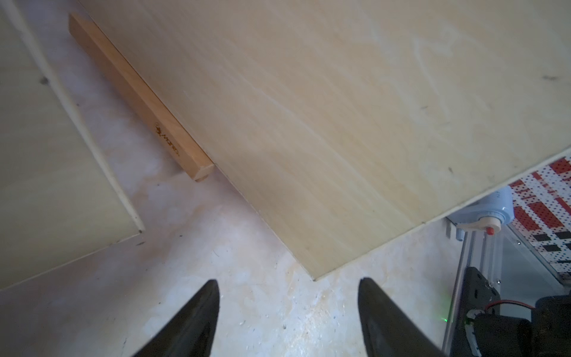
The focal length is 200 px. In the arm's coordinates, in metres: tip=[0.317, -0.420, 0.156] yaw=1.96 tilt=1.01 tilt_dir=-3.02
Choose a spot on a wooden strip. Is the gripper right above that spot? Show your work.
Wooden strip: pixel (128, 82)
Where the gripper would land: (237, 291)
Gap right in the image ≈ -0.139 m
Gap up in the image ≈ 0.175 m
Image right, in the arm's axes = (cos(yaw), sin(yaw)) = (cos(1.96), sin(1.96)) = (-0.379, 0.925)
Image up, in the arm's axes = (-sin(yaw), cos(yaw)) = (-0.925, -0.379)
Move = gap right * image right + gap up * image up = -0.139 * (-0.379, 0.925) + 0.175 * (-0.925, -0.379) = (-0.109, -0.195) m
New position = tip + move = (0.317, -0.420) + (-0.109, -0.195) = (0.208, -0.615) m
Length of the move = sqrt((-0.109)^2 + (-0.195)^2) = 0.223 m
Lined up (within 0.02 m)? 0.223 >= 0.02, so no
